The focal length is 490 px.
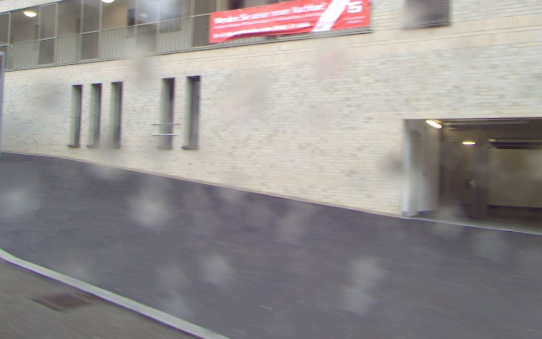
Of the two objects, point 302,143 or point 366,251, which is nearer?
point 366,251

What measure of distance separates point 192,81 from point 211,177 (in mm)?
3064

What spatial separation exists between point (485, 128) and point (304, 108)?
20.8 ft

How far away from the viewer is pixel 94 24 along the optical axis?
17330 mm

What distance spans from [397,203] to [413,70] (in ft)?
10.2

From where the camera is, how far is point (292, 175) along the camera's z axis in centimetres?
1326

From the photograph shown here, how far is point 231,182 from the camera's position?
14.2 metres

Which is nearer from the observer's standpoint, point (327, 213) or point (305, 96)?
point (327, 213)

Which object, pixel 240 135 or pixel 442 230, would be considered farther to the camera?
pixel 240 135

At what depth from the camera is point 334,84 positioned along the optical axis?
12.7m

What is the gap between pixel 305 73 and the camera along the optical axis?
13.1m

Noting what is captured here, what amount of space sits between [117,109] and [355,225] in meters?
10.4

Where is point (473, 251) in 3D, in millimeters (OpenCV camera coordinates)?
(3498, 1355, 8384)

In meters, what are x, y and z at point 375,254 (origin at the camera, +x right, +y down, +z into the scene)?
(1.63, 1.28, 7.60)

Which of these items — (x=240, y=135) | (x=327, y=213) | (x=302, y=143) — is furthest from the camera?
(x=240, y=135)

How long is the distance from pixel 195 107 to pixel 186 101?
1.52 feet

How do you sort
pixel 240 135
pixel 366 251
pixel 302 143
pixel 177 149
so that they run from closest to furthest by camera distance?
1. pixel 366 251
2. pixel 302 143
3. pixel 240 135
4. pixel 177 149

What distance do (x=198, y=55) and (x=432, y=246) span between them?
9458 mm

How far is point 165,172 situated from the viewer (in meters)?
15.5

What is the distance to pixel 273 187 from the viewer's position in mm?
13533

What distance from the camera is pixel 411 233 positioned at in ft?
31.3

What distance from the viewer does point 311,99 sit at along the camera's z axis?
42.8ft

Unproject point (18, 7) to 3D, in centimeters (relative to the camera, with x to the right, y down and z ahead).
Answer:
(-1004, -620, 1945)
